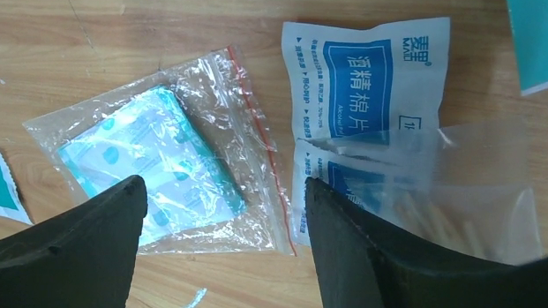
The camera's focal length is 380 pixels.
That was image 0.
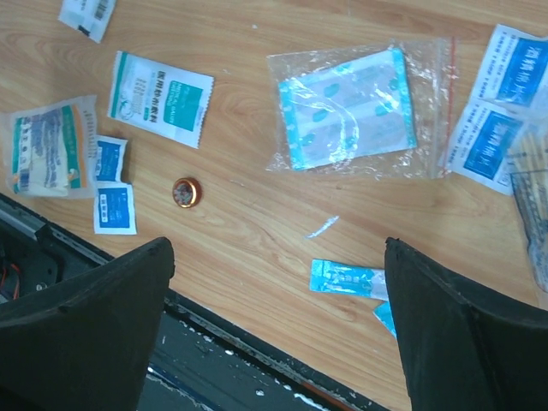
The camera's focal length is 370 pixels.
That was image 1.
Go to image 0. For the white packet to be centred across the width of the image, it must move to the left.
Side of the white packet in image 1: left.
